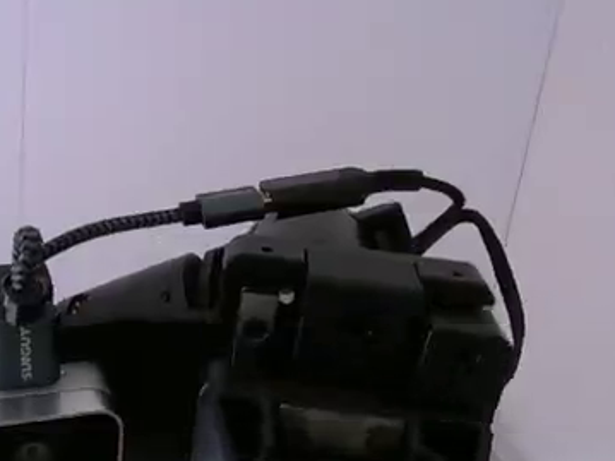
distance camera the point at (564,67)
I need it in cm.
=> 78.1 cm
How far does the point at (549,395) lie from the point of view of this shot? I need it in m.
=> 0.707 m
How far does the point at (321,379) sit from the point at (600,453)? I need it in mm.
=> 540 mm
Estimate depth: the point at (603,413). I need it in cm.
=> 61.1 cm
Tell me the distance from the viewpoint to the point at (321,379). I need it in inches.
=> 6.3 in
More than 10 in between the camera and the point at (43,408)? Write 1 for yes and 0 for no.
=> 0
